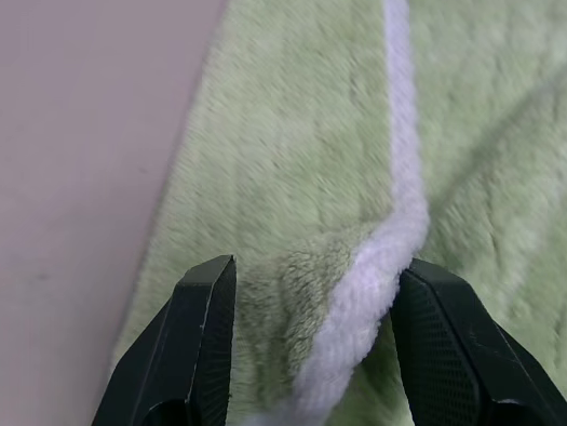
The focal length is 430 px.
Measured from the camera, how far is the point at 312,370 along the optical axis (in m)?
0.082

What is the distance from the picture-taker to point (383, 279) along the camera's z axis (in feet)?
0.281

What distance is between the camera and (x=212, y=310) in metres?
0.074

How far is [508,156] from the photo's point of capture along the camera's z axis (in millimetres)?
106

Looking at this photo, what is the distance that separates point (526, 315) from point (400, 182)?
0.044 meters

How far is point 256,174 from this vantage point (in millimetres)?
124

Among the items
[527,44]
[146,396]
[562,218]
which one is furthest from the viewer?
[527,44]

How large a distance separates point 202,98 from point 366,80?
5.5 centimetres

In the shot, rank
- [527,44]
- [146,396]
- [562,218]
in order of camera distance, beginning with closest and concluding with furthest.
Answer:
[146,396]
[562,218]
[527,44]

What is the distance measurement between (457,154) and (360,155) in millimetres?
26

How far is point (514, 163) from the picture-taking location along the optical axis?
10.3cm

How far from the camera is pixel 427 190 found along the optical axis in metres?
0.116

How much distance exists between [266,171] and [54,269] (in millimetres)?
79

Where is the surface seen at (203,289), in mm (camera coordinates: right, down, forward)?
(-14, 14, 76)

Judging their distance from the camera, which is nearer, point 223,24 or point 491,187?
point 491,187

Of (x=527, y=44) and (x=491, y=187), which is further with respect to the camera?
(x=527, y=44)

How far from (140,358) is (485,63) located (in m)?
0.131

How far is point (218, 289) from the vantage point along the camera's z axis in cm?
7.7

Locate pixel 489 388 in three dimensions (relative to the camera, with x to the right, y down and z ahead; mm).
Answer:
(29, 25, 60)

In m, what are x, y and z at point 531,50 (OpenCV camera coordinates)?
(0.077, -0.051, 0.136)

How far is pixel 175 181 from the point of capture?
0.133 metres

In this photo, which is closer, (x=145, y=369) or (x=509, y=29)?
(x=145, y=369)

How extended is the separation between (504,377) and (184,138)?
0.115 m
